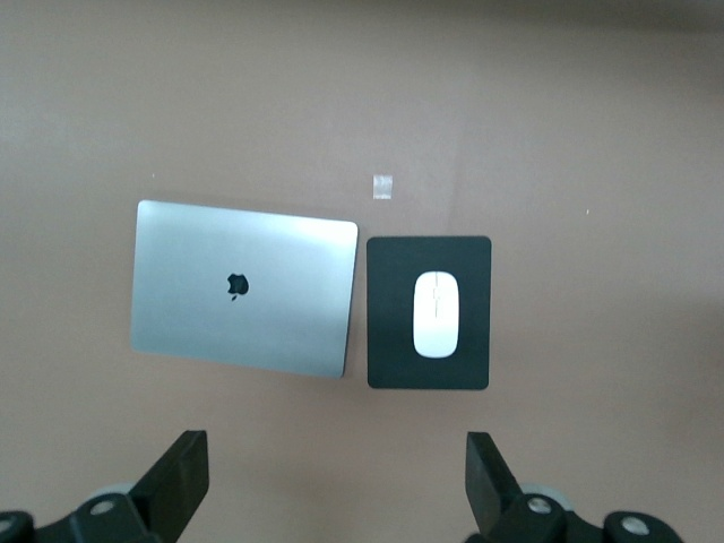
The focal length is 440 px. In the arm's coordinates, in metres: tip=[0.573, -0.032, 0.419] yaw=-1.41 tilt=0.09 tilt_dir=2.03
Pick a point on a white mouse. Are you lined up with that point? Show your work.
White mouse: at (436, 310)
Where the gripper would land: (387, 285)
Gap right in the image ≈ 0.064 m
Gap up in the image ≈ -0.034 m
Image right, in the arm's axes = (cos(yaw), sin(yaw)) = (cos(-1.41), sin(-1.41)) = (0.160, -0.987)
Image up, in the arm's axes = (-sin(yaw), cos(yaw)) = (0.987, 0.160)
Move = gap right × image right + gap up × image up = 0.064 × (0.160, -0.987) + (-0.034) × (0.987, 0.160) = (-0.023, -0.069) m
Goal = tip + move = (0.573, -0.032) + (-0.023, -0.069) = (0.550, -0.101) m
Distance to move = √((-0.023)² + (-0.069)²) = 0.073 m
Lined up (within 0.02 m)? 0.073 ≥ 0.02, so no
